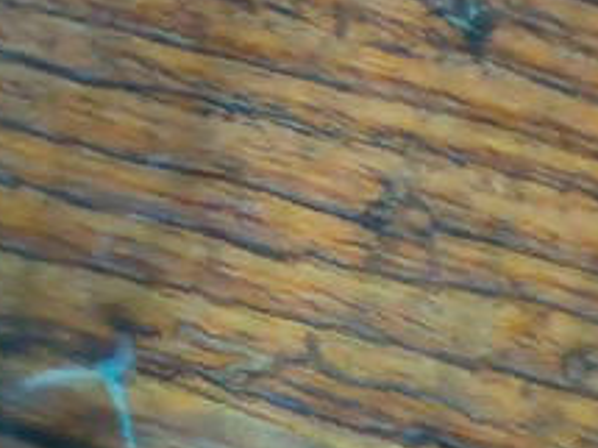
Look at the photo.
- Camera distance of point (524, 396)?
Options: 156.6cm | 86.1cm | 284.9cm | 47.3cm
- 47.3cm
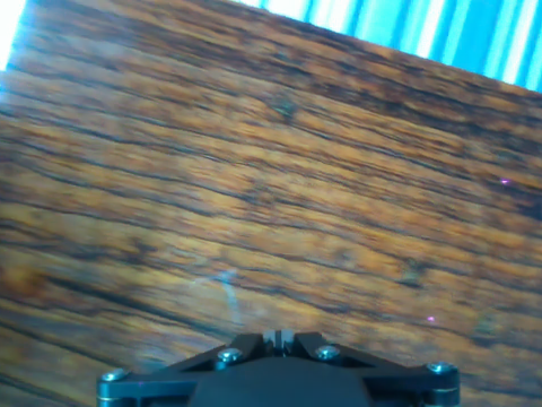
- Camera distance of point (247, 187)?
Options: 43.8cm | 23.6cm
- 43.8cm
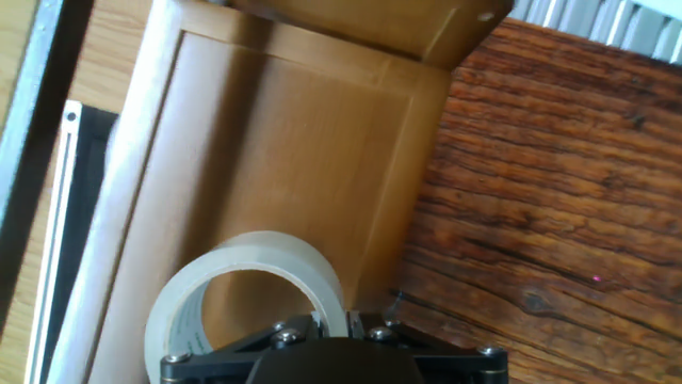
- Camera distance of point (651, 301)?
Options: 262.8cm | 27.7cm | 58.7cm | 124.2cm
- 58.7cm
